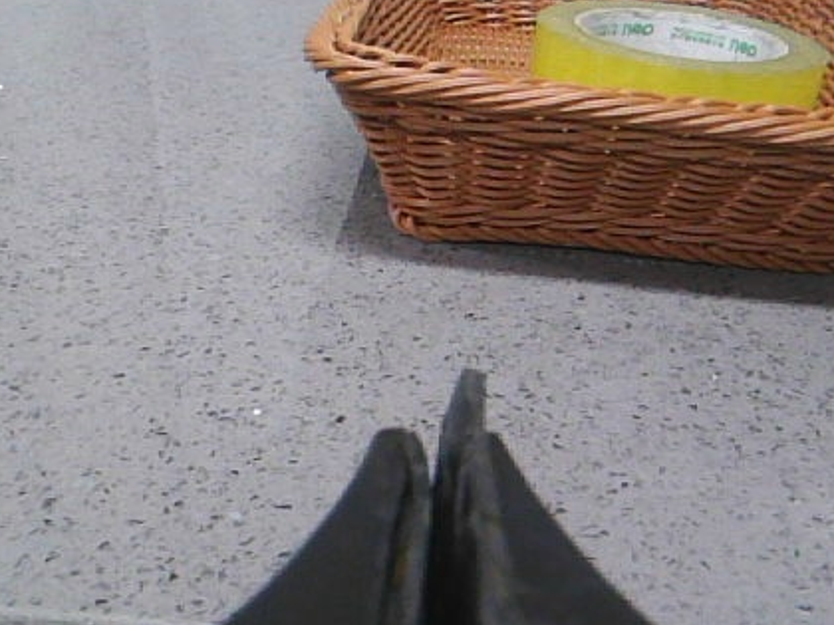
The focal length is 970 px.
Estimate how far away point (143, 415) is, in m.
0.240
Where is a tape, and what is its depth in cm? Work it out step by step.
Location: (606, 44)
Endpoints: (535, 34), (825, 66)
Apparent span = sqrt((825 - 535)^2 + (66 - 34)^2) = 292 px
Physical span: about 10.4 cm
Depth = focal length * physical span / apparent span = 970 * 10.4 / 292 = 34.5 cm
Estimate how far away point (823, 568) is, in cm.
21.4
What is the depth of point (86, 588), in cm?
19.1
